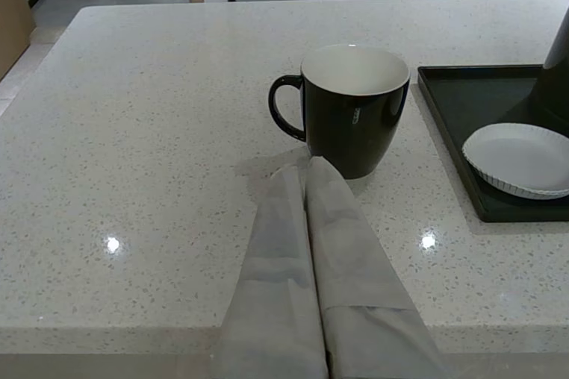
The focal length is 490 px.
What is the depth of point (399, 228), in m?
0.412
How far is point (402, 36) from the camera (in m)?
0.682
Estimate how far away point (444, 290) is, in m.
0.365
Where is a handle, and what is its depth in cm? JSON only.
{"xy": [292, 79], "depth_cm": 42.7}
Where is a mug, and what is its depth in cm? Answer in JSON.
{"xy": [352, 80], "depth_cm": 45.4}
